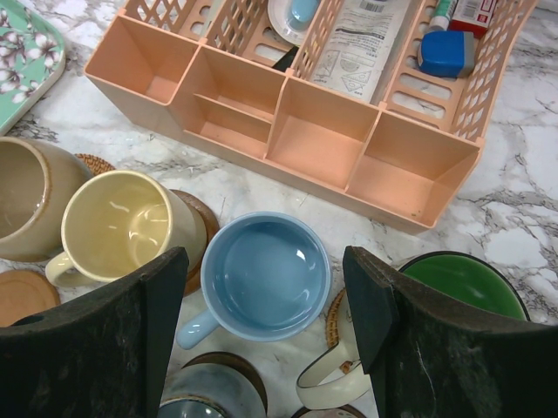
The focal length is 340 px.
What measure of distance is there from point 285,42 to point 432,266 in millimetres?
284

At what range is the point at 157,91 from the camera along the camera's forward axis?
0.37 meters

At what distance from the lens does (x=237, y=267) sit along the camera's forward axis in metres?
0.30

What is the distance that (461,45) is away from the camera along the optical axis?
353 mm

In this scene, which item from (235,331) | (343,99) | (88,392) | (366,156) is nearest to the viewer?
(88,392)

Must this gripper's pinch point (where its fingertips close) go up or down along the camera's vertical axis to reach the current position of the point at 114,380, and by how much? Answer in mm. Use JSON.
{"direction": "down", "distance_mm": 23}

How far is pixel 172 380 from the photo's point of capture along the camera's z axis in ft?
0.85

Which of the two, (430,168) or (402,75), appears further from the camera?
(402,75)

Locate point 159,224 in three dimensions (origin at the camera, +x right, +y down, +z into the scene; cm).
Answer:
(-11.5, 1.3, 32.4)

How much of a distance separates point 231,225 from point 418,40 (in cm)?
30.4

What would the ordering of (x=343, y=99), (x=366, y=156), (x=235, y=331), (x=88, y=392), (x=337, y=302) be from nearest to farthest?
(x=88, y=392) → (x=235, y=331) → (x=343, y=99) → (x=337, y=302) → (x=366, y=156)

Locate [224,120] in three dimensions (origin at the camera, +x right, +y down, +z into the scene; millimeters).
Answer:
(-55, -88, 336)

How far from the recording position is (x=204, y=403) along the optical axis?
0.22 m

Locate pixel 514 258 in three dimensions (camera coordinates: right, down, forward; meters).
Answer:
(0.227, 0.046, 0.329)

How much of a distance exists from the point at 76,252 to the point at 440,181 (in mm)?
314

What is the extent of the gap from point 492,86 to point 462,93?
8.3 centimetres

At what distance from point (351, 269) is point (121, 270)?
214mm

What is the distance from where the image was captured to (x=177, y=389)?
23.5cm

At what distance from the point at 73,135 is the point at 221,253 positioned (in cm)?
23.9

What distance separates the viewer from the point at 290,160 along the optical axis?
0.33 m

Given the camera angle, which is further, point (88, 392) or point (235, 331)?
point (235, 331)

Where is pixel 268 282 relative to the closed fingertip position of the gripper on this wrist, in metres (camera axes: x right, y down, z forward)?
(-0.004, 0.048, 0.169)

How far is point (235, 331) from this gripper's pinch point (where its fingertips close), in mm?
108

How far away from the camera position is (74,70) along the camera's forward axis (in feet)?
1.27

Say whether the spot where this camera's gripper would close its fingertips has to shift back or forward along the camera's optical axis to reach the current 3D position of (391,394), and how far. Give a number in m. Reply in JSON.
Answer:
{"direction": "back", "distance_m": 0.059}

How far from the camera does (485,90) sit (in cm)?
29.6
